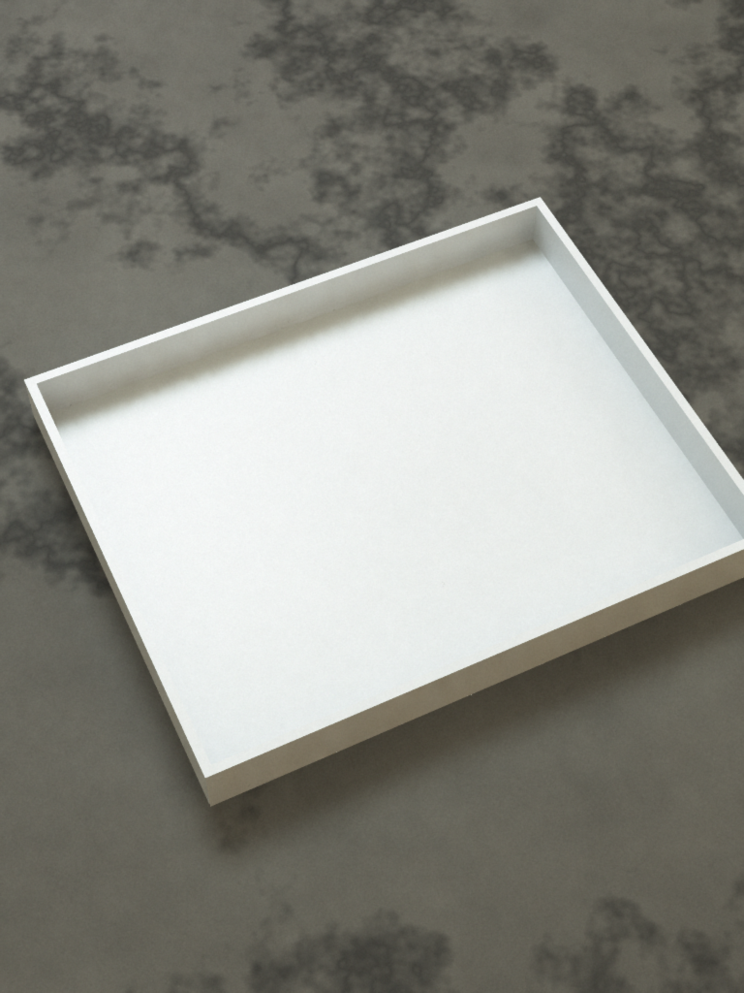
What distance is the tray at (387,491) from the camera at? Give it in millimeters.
646 millimetres
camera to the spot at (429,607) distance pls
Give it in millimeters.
618 millimetres
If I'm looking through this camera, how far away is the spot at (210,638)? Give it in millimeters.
610 millimetres
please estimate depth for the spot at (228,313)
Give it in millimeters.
668 millimetres
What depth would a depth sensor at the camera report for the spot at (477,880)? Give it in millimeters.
564 millimetres
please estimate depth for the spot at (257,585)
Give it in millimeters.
623 millimetres
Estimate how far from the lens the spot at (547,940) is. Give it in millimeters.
553 millimetres
